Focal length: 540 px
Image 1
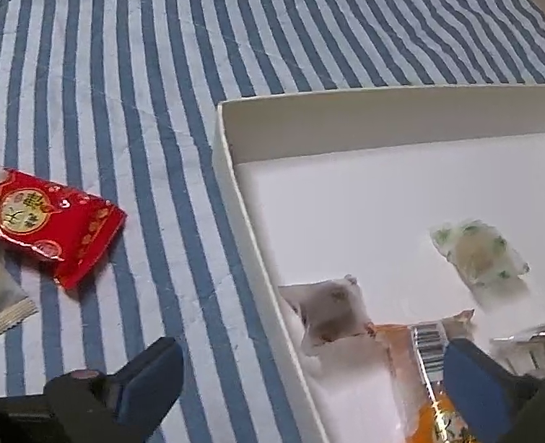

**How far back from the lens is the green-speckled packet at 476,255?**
299mm

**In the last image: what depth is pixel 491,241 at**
300mm

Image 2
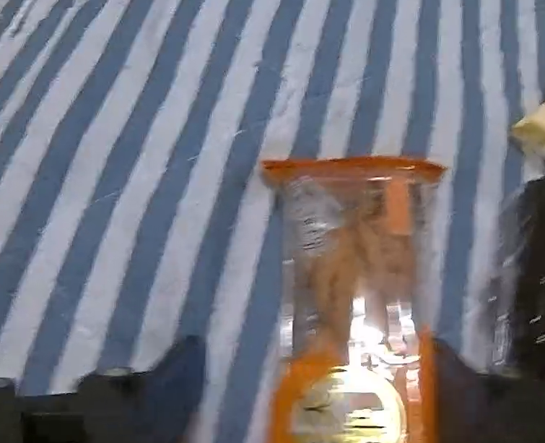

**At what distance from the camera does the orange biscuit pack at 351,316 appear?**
140mm

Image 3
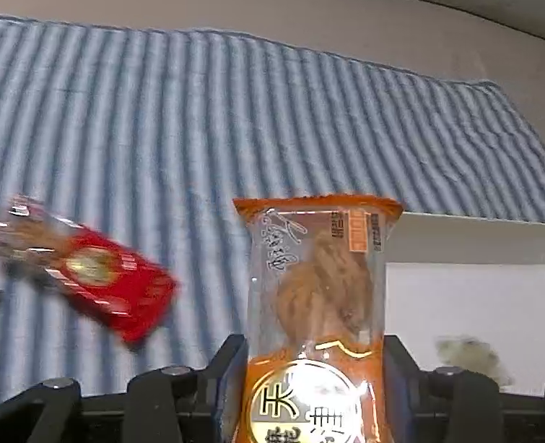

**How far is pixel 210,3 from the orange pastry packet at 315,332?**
626mm

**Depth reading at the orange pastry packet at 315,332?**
137mm

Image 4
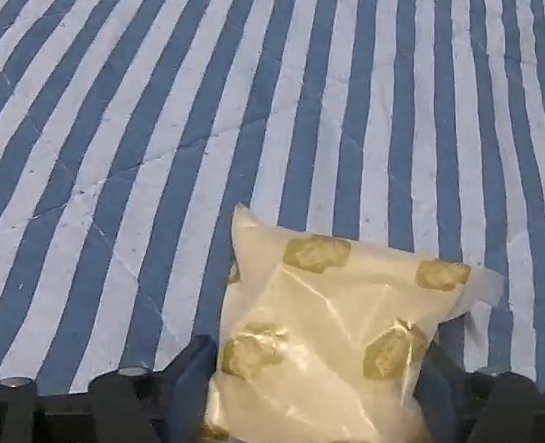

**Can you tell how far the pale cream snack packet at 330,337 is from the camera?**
137mm

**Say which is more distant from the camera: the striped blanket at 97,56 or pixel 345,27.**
Pixel 345,27

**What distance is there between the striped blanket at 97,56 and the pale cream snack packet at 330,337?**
162mm

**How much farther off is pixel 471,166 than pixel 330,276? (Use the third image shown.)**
400mm

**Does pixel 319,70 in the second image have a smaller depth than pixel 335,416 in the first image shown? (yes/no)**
Yes

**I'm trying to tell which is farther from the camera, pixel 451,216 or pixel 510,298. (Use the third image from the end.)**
Pixel 451,216

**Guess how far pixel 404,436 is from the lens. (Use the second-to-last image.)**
101mm

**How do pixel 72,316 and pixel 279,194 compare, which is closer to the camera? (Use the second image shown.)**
Pixel 72,316

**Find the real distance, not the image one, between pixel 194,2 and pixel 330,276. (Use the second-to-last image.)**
606mm

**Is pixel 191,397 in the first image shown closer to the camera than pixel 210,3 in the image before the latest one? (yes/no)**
Yes

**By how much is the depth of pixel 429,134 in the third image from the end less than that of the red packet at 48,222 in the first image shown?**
75mm

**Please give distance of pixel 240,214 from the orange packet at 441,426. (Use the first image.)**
142mm

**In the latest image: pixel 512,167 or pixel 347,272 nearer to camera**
Pixel 347,272

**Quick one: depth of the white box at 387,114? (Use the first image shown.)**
349mm

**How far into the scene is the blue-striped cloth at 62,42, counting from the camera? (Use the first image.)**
395mm

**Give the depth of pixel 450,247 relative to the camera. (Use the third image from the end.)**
184mm

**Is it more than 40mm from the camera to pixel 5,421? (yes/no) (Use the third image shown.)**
Yes

